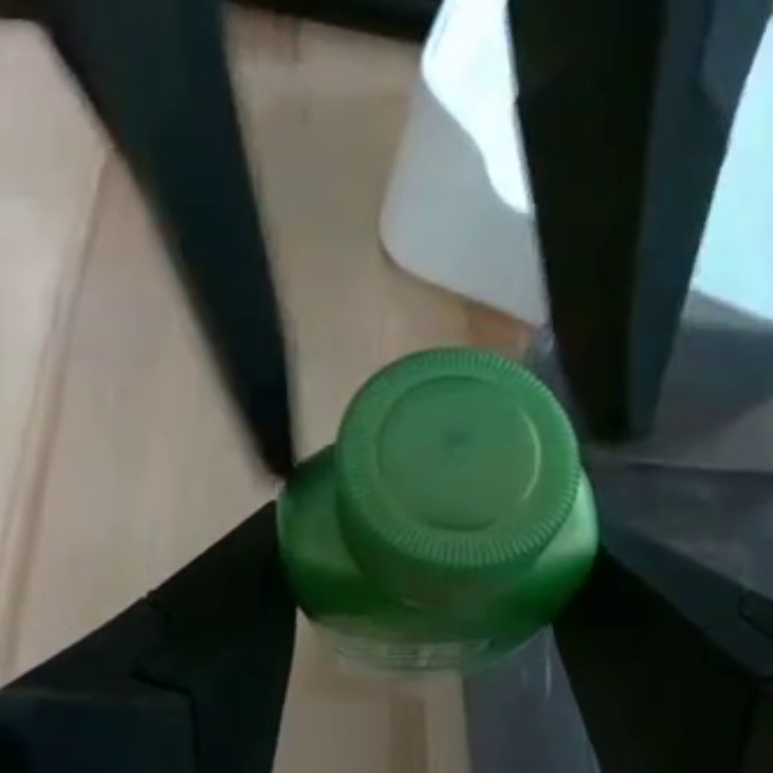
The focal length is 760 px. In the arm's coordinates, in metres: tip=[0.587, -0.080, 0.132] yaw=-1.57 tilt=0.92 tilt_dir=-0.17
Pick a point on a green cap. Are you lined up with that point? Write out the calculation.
Green cap: pixel (433, 498)
Going straight down, the gripper lands at: (438, 540)
Offset right in the picture ≈ -0.011 m
Offset up in the picture ≈ -0.009 m (measured in the arm's xy plane; from this camera angle, the point appears above the landing spot)
Picture right, in the arm's axes = (cos(yaw), sin(yaw)) = (cos(-1.57), sin(-1.57)) = (0.001, -1.000)
Picture up, in the arm's axes = (-sin(yaw), cos(yaw)) = (1.000, 0.001)
Move = offset right × picture right + offset up × picture up = -0.011 × (0.001, -1.000) + (-0.009) × (1.000, 0.001) = (-0.009, 0.011) m
Goal = tip + move = (0.587, -0.080) + (-0.009, 0.011) = (0.578, -0.069) m
Distance to move = √((-0.009)² + 0.011²) = 0.014 m
Lined up (within 0.02 m)? 0.014 < 0.02, so yes
